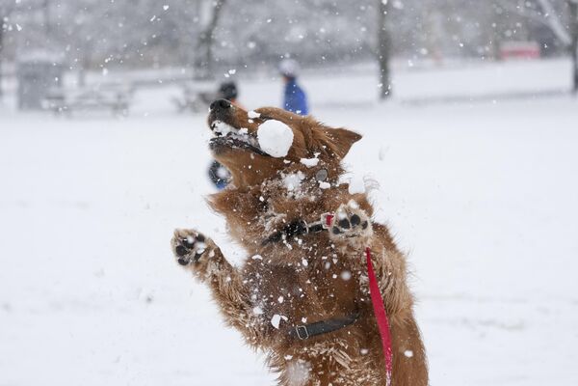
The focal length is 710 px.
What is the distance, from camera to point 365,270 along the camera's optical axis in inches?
123

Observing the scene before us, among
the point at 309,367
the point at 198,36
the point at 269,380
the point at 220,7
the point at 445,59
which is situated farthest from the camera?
the point at 445,59

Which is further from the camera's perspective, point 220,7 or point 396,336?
point 220,7

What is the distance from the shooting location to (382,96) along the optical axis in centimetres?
2797

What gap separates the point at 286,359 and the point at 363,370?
341mm

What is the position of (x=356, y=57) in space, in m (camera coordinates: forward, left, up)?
(45.84, -4.41, 8.78)

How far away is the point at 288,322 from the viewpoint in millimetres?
3084

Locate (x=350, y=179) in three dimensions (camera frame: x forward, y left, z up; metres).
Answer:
(3.37, -0.29, 0.07)

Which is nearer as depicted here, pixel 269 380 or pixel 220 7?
pixel 269 380

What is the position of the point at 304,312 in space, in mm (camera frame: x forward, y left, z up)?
(3066, -69, -516)

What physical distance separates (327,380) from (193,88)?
952 inches

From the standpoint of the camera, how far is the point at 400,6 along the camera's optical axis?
32.2 meters

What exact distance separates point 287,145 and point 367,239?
0.57m

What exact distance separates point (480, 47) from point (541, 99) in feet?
80.7

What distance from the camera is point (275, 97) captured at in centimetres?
3170

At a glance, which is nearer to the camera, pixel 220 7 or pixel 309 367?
pixel 309 367

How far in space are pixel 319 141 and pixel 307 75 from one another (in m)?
39.1

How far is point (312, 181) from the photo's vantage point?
327cm

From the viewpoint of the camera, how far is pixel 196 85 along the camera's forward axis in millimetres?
26656

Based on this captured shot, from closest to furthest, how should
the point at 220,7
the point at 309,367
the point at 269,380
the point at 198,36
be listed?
the point at 309,367, the point at 269,380, the point at 220,7, the point at 198,36

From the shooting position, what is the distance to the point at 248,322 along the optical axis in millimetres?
3188

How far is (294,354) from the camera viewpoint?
122 inches

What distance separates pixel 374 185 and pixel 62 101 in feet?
81.6
